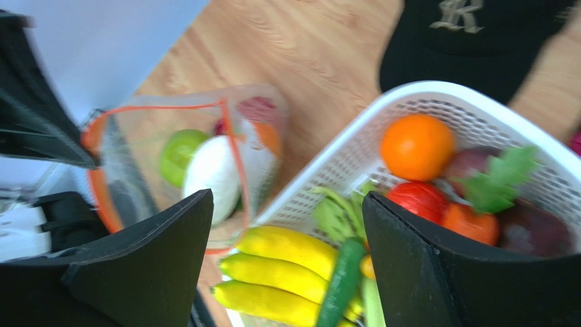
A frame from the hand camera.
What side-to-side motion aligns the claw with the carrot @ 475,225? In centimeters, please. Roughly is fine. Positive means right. 17
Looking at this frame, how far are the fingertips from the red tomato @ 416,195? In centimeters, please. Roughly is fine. 20
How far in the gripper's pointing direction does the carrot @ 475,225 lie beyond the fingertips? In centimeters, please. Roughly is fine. 4
